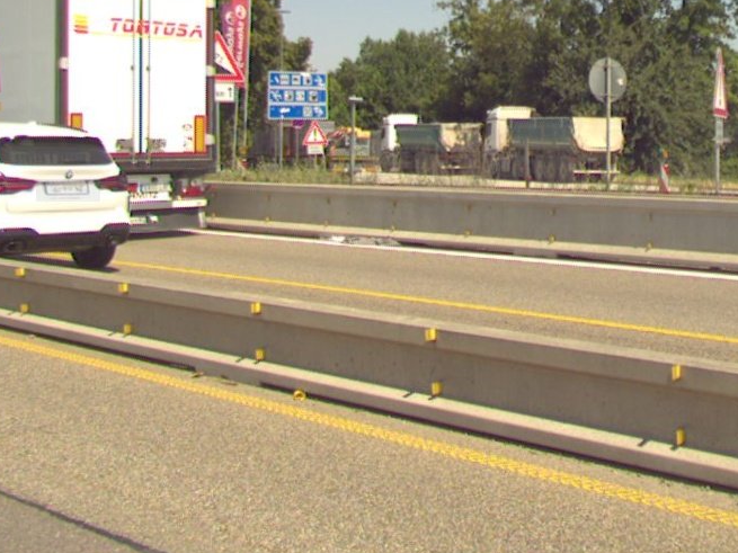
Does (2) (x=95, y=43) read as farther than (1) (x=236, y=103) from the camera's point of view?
No

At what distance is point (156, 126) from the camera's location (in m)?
17.0

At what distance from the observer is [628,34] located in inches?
2446

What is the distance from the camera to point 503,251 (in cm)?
1475

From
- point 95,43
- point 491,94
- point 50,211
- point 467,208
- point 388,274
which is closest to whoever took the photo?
point 50,211

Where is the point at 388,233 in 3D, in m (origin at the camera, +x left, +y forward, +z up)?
(-0.31, 16.51, 0.60)

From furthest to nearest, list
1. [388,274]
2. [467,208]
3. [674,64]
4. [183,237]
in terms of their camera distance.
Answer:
[674,64]
[467,208]
[388,274]
[183,237]

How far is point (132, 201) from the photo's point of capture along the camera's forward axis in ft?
39.7

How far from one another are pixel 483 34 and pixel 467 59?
40.6ft

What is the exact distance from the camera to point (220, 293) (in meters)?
12.2

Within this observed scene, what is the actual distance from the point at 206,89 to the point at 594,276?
23.7ft

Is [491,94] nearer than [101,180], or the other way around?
[101,180]

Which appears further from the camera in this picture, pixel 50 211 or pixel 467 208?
pixel 467 208

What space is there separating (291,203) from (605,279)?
6657 mm

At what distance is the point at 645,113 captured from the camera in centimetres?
5547

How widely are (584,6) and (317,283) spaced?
4770 cm

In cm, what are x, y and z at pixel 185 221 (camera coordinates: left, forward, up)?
(193, 1252, 60)

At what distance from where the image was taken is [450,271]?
1400 centimetres

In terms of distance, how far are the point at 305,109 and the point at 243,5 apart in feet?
104

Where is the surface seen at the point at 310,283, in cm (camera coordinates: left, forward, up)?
(63, 1327, -6)

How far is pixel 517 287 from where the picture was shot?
1227 cm

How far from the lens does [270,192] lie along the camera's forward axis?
64.6ft

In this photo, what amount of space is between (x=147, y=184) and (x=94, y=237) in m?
0.79
